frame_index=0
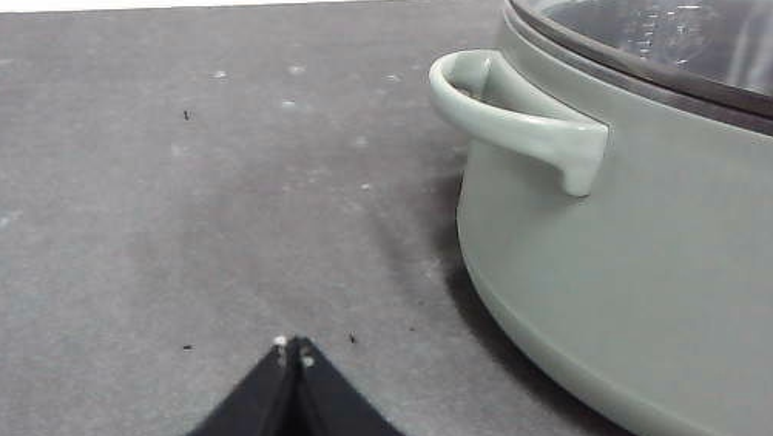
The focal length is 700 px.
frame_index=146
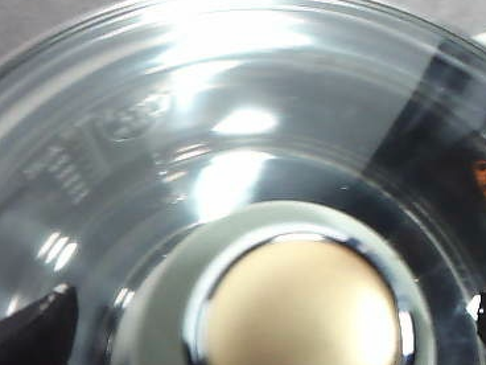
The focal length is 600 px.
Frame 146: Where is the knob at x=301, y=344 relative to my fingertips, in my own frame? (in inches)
Right by 0.2 inches; down by 0.0 inches; back by 0.5 inches.
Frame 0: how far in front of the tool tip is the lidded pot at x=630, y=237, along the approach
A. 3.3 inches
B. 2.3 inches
A.
